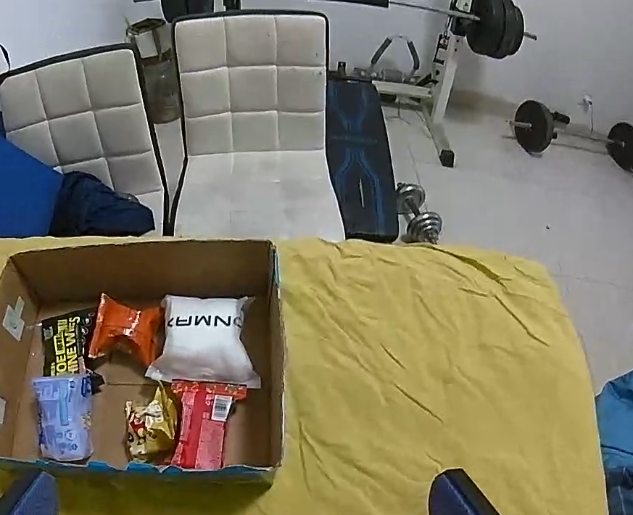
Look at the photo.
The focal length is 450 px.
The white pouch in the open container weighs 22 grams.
Prompt: From where this photo was taken, how far away is the red packet at (x=204, y=422)?
Response: 427 millimetres

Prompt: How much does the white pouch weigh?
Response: The white pouch weighs 22 grams.

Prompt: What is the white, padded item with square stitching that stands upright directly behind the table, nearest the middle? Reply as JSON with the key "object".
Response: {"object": "chair"}

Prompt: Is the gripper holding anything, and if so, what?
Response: The gripper isn't holding anything.

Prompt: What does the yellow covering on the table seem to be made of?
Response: It seems to be made of fabric.

